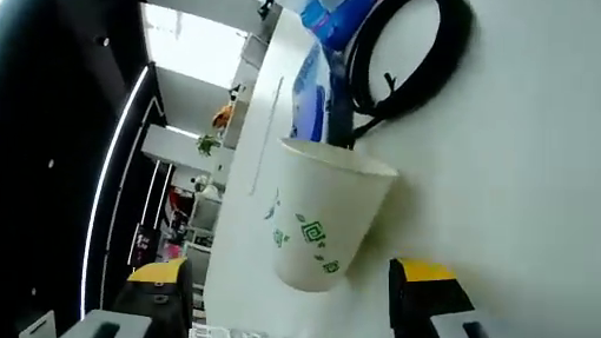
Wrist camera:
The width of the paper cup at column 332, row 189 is 5.7 centimetres.
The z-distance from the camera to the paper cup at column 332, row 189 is 12.3 centimetres.
